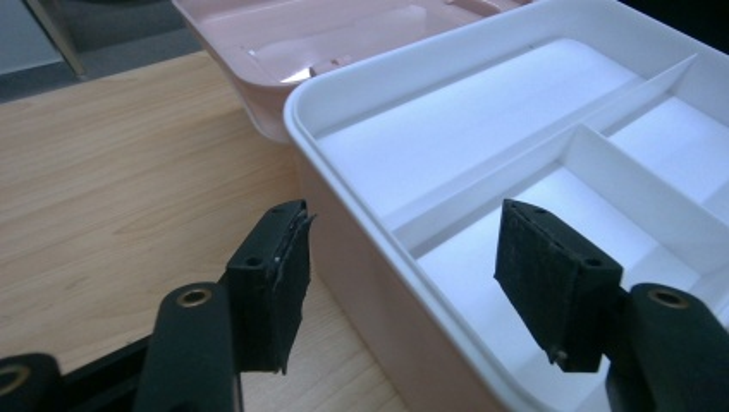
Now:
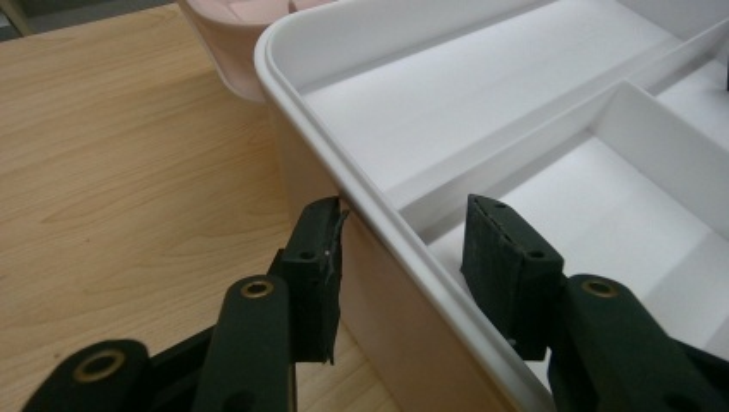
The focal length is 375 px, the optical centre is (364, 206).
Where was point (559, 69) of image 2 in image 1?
[545, 106]
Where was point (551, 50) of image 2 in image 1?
[538, 90]
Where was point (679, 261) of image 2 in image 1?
[639, 265]
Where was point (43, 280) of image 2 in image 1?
[116, 281]
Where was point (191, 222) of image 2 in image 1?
[235, 234]
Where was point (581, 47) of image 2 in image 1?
[566, 87]
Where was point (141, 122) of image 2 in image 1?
[192, 150]
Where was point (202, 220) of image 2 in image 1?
[243, 233]
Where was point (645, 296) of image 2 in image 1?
hidden
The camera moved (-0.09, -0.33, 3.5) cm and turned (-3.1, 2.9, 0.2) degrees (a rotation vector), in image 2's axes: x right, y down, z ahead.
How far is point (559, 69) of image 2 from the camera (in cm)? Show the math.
Same point in image 1: (545, 106)
Lens distortion: small
With the camera's turn undone = (545, 106) rotated by (3.1, -2.9, -0.2) degrees = (524, 86)
Parallax in x = 524 - 559 = -35 px
Pixels from centre = 524 - 364 = 160 px
Depth = (focal length × move right - pixels from centre × move ahead) / parallax = (375 × (-0.09) - 160 × 3.5) / (-35) = (-33.75 - 560) / (-35) = -593.75 / (-35) = 17.0 cm
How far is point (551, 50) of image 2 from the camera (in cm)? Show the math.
Same point in image 1: (538, 90)
Lens distortion: small
With the camera's turn undone = (538, 90) rotated by (3.1, -2.9, -0.2) degrees = (518, 70)
Parallax in x = 518 - 551 = -33 px
Pixels from centre = 518 - 364 = 154 px
Depth = (focal length × move right - pixels from centre × move ahead) / parallax = (375 × (-0.09) - 154 × 3.5) / (-33) = (-33.75 - 539) / (-33) = -572.75 / (-33) = 17.4 cm
